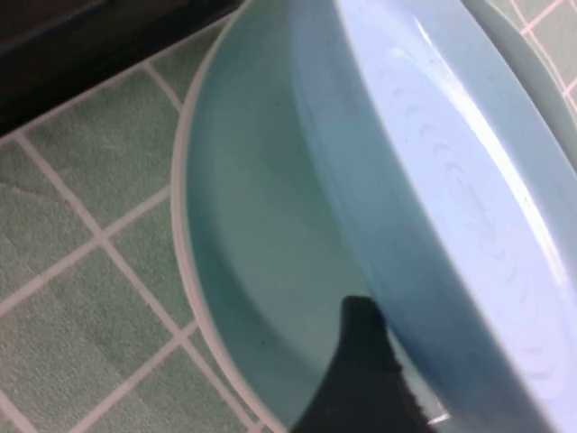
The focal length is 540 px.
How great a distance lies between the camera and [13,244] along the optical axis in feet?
0.529

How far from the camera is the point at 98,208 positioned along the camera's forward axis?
0.173 meters

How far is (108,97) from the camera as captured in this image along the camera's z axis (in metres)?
0.181

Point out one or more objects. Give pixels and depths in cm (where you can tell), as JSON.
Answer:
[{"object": "blue plate", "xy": [451, 180]}, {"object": "mint plate", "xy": [261, 271], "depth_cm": 18.9}]

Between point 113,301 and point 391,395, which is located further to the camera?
point 113,301

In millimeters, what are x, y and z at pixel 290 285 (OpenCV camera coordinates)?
(3, 22, 192)

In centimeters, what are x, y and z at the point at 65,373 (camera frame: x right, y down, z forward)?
(-6.3, 4.4, 16.0)

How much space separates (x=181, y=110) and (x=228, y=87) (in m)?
0.018

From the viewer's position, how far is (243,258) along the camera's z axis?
0.612ft

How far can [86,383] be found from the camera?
0.530 ft

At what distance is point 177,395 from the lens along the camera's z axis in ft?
0.563

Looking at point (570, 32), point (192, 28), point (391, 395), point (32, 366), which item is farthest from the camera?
point (570, 32)

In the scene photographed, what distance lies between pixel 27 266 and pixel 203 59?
93 mm

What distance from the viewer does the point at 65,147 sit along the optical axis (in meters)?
0.173

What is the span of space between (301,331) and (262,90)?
3.39 inches

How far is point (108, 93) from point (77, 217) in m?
0.043

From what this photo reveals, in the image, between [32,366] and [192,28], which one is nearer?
[32,366]

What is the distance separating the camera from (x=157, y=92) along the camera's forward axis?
7.45 inches
